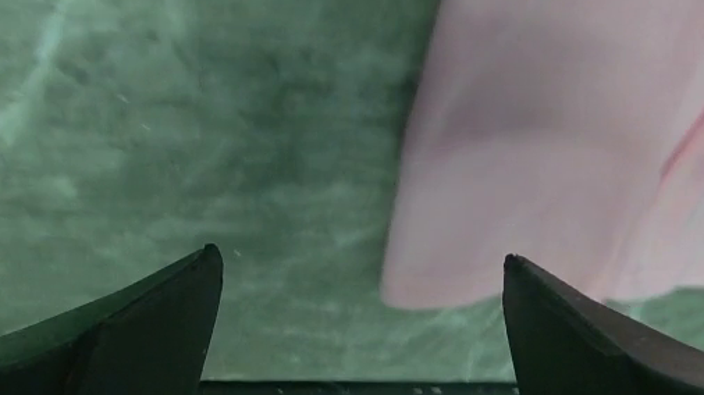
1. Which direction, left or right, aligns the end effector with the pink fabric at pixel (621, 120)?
Right.
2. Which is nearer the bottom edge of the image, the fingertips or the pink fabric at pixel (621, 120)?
The fingertips.
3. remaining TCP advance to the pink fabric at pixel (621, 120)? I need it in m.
0.072 meters.
